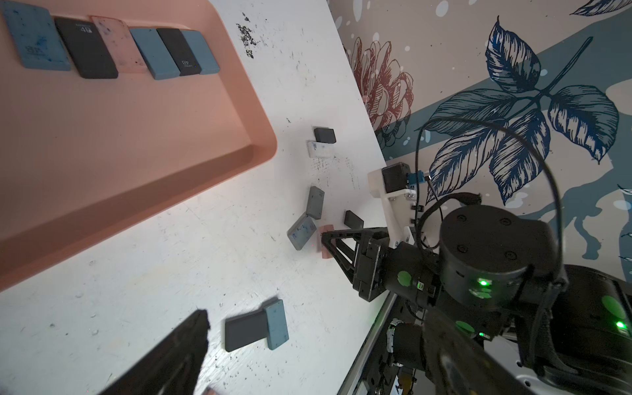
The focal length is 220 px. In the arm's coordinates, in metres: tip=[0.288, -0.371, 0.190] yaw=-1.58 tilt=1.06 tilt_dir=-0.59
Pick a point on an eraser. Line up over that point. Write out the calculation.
Eraser: at (326, 254)
Where the gripper would land: (186, 297)
Offset right in the image ≈ 0.179 m
Offset up in the image ≈ 0.047 m
Image right, in the arm's axes = (cos(yaw), sin(yaw)) = (cos(-1.58), sin(-1.58)) = (-0.009, -1.000)
Image up, in the arm's axes = (-sin(yaw), cos(yaw)) = (1.000, -0.009)
Move = offset right × image right + offset up × image up = 0.179 × (-0.009, -1.000) + 0.047 × (1.000, -0.009) = (0.045, -0.179) m
Target = tip + move = (0.288, -0.371) + (0.045, -0.179) = (0.333, -0.550) m
Distance to move = √(0.045² + (-0.179)²) = 0.185 m
Already lined up (within 0.02 m)? 0.185 ≥ 0.02, so no
